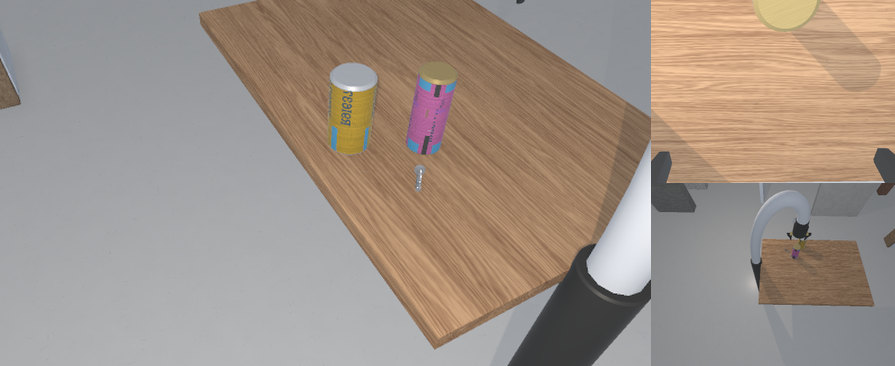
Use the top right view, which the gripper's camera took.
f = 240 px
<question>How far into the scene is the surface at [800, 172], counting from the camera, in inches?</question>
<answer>19.3 in</answer>
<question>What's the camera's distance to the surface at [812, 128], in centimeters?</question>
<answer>43.2 cm</answer>
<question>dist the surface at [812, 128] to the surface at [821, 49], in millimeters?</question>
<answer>150 mm</answer>
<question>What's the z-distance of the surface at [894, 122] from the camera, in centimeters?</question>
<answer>44.2 cm</answer>
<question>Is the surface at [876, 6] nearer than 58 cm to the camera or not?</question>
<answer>yes</answer>
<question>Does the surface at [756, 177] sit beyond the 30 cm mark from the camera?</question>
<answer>yes</answer>
